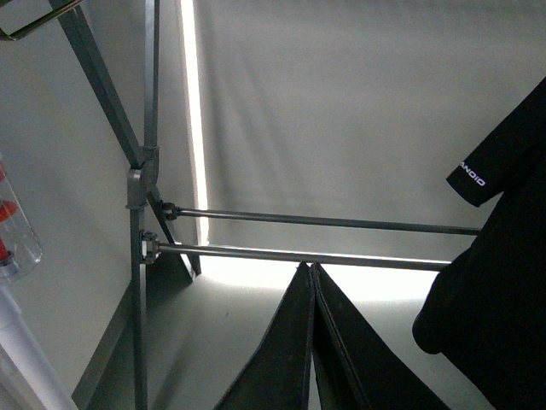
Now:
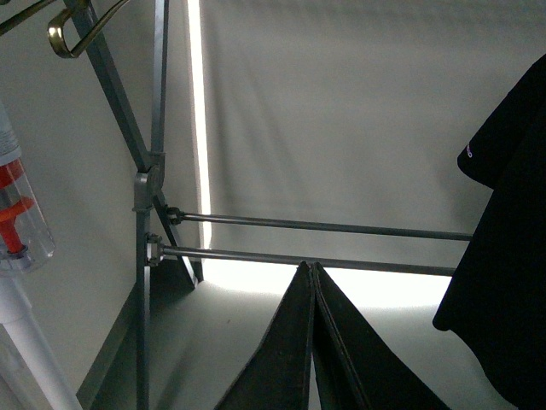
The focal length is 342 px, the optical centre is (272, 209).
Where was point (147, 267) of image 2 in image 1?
[142, 265]
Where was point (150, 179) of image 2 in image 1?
[143, 175]
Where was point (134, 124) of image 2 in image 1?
[125, 119]
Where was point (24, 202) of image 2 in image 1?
[7, 208]
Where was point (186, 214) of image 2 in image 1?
[182, 210]
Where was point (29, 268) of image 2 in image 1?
[16, 275]
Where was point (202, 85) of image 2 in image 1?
[197, 76]
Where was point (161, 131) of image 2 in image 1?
[155, 126]
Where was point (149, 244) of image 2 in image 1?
[144, 242]
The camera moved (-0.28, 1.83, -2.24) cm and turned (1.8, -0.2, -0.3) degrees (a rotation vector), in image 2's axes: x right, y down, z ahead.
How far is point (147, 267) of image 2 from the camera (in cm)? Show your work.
Same point in image 1: (142, 265)
Lens distortion: small
Without the rotation = (142, 265) rotated by (-1.8, 0.2, 0.3) degrees = (142, 275)
Shift in y = 275 - 267 = 8 px, too small to triangulate
Depth ≈ 92.3 cm
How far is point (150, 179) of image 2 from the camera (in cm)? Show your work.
Same point in image 1: (143, 175)
Lens distortion: small
Without the rotation = (143, 175) rotated by (-1.8, 0.2, 0.3) degrees = (145, 185)
Shift in y = 185 - 179 = 6 px, too small to triangulate
Depth ≈ 87.5 cm
